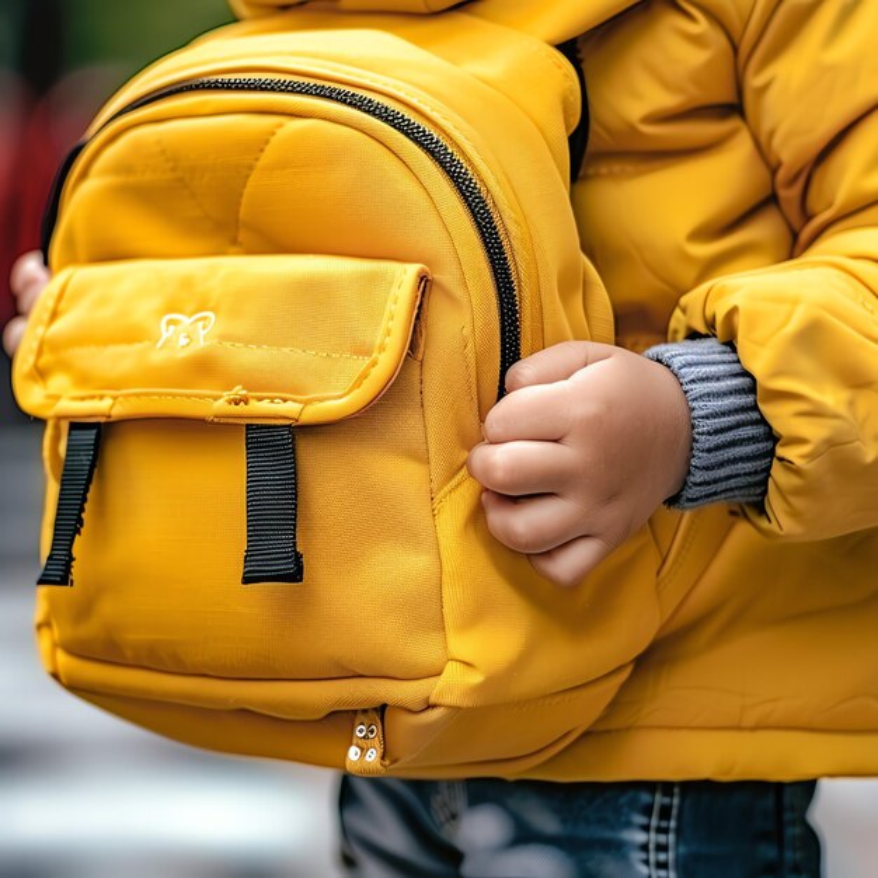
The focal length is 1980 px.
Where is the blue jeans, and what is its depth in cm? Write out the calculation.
Position in the image: (577, 828)
Edge pixels: (345, 828), (812, 832)
Apparent span = sqrt((812 - 345)^2 + (832 - 828)^2) = 467 px
Real span: about 18.5 cm
Depth = focal length * real span / apparent span = 1980 * 18.5 / 467 = 78.4 cm
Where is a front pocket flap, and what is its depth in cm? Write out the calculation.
Position in the image: (219, 337)
Edge pixels: (17, 356), (413, 323)
Apparent span = sqrt((413 - 17)^2 + (356 - 323)^2) = 397 px
Real span: about 14.2 cm
Depth = focal length * real span / apparent span = 1980 * 14.2 / 397 = 70.8 cm
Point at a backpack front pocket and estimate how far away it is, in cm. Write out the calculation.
Position in the image: (239, 474)
Edge pixels: (146, 260), (340, 706)
Apparent span = sqrt((340 - 146)^2 + (706 - 260)^2) = 486 px
Real span: about 17.3 cm
Depth = focal length * real span / apparent span = 1980 * 17.3 / 486 = 70.5 cm
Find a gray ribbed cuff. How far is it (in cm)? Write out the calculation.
Position in the image: (720, 424)
Edge pixels: (700, 338), (737, 502)
Apparent span = sqrt((737 - 700)^2 + (502 - 338)^2) = 168 px
Real span: about 5.9 cm
Depth = focal length * real span / apparent span = 1980 * 5.9 / 168 = 69.5 cm
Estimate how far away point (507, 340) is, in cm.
69.1
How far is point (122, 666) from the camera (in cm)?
75.1
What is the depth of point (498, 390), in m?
0.69
